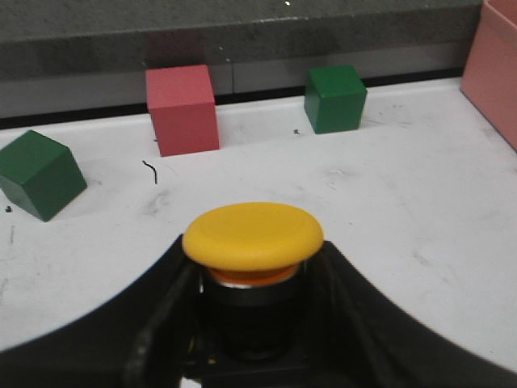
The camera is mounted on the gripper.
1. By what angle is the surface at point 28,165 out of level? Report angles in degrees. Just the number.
2
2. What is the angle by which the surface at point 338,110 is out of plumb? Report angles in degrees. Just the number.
0
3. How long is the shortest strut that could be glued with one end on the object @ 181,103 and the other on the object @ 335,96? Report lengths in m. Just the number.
0.097
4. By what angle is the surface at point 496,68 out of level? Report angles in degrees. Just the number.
84
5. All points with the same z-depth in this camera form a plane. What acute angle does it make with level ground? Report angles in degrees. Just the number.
40
